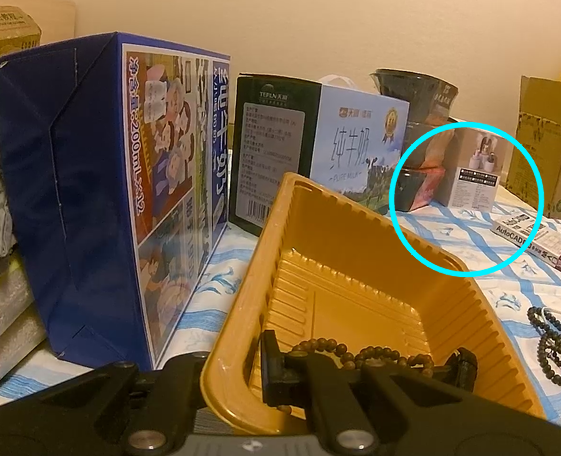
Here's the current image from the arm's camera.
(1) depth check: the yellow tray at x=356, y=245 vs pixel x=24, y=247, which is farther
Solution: The yellow tray at x=356, y=245 is deeper.
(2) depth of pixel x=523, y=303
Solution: Looks like 14.6 inches.
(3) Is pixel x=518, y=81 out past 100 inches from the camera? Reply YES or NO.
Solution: NO
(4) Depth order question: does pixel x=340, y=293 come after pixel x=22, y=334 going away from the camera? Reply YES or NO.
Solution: YES
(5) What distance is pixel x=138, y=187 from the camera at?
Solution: About 7.2 inches from the camera.
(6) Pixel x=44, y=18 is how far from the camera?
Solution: Around 32.1 inches.
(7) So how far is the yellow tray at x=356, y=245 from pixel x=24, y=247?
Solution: My estimate is 11.0 inches.
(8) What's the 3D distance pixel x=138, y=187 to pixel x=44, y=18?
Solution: It's about 45.0 inches.
